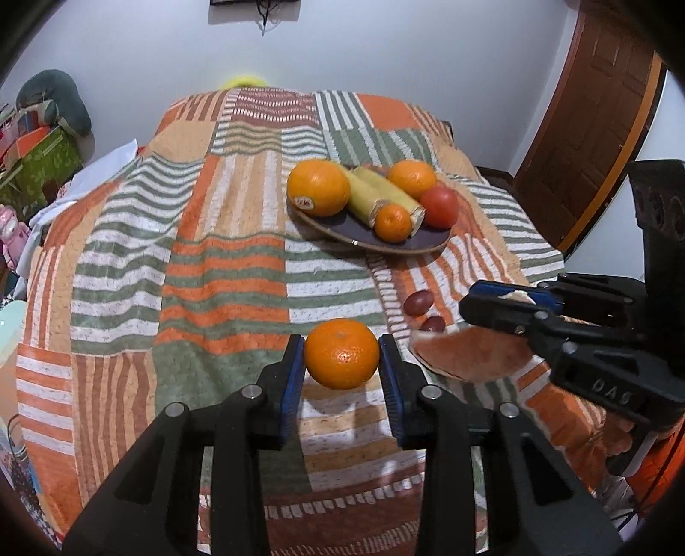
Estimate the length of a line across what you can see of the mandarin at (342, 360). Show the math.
Physical span ≈ 3.1 cm
Opposite edges: (342, 318), (342, 390)
Span in pixels = 390 - 318 = 72 px
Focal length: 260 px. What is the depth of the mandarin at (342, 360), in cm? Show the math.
Distance = focal length * physical span / span in pixels = 260 * 3.1 / 72 = 11.2 cm
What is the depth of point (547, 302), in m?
0.116
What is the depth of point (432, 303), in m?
0.223
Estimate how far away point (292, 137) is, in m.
0.405
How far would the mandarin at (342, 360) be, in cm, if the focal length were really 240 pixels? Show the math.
Distance = focal length * physical span / span in pixels = 240 * 3.1 / 72 = 10.3 cm
